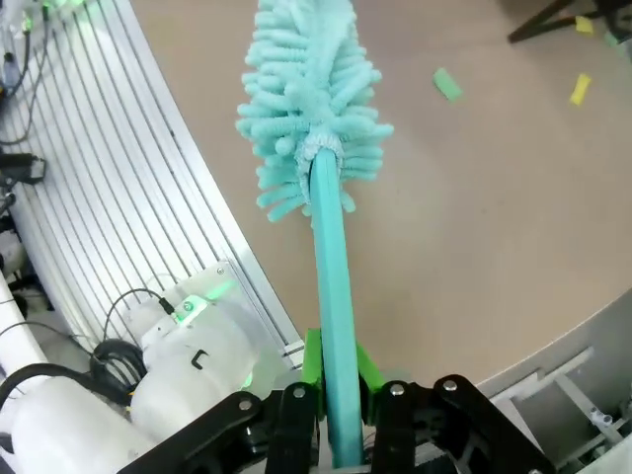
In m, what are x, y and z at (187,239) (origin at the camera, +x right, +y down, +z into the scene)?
(-0.206, -0.008, 0.553)

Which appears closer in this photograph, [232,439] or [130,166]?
[232,439]

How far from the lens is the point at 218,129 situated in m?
0.383

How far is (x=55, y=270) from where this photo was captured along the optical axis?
582 mm

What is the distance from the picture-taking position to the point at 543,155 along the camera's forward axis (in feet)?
1.201

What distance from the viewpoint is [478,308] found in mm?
411

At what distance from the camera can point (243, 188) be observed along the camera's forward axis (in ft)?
1.302

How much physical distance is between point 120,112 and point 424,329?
1.884 feet

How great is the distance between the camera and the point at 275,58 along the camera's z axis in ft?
0.520

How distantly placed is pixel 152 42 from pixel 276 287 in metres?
0.344

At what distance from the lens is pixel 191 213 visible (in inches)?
21.40

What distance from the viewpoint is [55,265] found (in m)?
0.580

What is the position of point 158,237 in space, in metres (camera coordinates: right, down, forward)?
(-0.259, -0.012, 0.555)

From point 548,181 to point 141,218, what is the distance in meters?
0.609

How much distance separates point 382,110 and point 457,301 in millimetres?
243

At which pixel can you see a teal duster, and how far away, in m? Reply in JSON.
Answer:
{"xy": [311, 94], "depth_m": 0.144}

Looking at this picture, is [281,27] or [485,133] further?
[485,133]

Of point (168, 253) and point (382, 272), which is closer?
point (382, 272)
